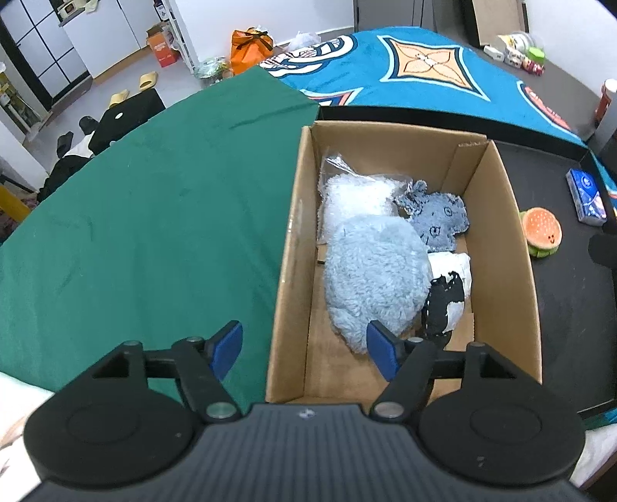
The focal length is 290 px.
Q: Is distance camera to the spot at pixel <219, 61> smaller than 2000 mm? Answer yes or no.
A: Yes.
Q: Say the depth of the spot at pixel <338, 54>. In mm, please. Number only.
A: 432
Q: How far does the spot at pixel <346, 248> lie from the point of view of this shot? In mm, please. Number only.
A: 185
